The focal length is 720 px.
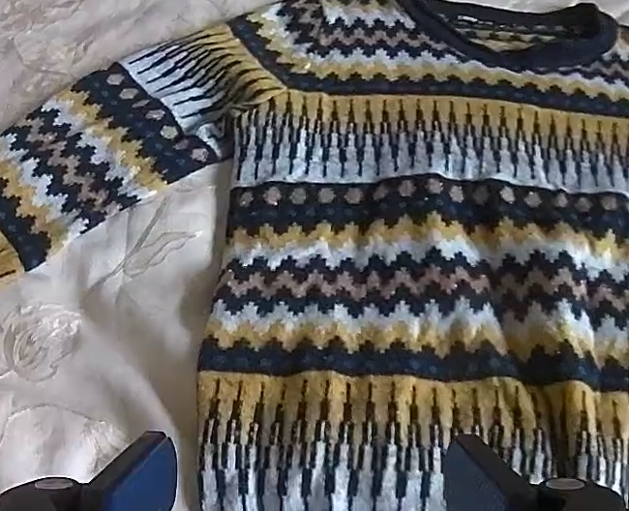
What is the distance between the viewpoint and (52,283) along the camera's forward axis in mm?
406

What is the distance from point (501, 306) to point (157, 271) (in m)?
0.198

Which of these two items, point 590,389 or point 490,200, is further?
point 490,200

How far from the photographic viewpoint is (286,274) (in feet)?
1.324

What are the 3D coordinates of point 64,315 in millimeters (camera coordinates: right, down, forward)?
(-142, 33, 392)

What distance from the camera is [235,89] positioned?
48.3cm

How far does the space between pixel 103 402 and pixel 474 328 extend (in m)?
0.199

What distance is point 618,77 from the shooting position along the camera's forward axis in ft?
1.682

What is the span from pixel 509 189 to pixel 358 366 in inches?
6.16

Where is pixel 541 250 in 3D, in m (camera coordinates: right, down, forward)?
(0.129, -0.004, 0.400)

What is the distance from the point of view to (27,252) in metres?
0.415

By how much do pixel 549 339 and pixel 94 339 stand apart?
24.5 cm

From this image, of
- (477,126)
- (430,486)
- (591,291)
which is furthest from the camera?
(477,126)

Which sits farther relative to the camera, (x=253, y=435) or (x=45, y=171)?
(x=45, y=171)

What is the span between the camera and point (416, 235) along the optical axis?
1.355ft

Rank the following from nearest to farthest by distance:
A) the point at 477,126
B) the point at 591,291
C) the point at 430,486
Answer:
the point at 430,486 → the point at 591,291 → the point at 477,126

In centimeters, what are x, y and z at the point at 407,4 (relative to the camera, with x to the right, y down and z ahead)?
(7.3, -19.9, 54.7)

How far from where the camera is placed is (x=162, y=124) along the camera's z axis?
467mm

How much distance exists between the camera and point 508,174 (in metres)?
0.440

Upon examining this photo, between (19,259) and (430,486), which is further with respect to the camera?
(19,259)

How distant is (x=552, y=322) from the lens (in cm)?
37.0

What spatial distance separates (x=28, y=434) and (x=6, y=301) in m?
0.091

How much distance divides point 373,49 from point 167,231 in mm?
210
